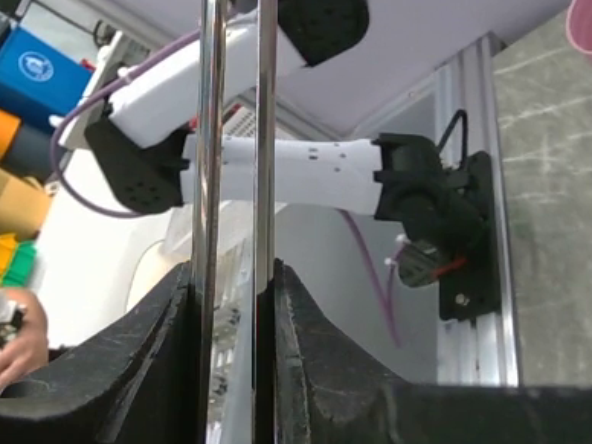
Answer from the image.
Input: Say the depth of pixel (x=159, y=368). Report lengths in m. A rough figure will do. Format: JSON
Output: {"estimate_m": 0.08}
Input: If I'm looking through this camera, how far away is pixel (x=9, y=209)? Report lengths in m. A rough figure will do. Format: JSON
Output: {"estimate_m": 2.30}
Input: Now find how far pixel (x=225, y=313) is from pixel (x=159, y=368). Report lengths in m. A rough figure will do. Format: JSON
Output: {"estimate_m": 0.95}
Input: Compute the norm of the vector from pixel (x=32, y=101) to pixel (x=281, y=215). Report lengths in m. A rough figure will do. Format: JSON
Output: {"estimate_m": 1.82}
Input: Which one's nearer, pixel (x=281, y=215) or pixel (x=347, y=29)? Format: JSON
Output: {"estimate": "pixel (x=347, y=29)"}
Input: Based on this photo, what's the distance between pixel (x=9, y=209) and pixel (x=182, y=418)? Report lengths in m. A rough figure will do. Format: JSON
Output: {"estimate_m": 2.48}
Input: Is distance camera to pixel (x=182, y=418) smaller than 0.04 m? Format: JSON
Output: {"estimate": false}
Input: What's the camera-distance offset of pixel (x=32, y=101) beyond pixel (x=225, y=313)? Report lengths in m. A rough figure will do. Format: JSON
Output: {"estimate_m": 1.42}
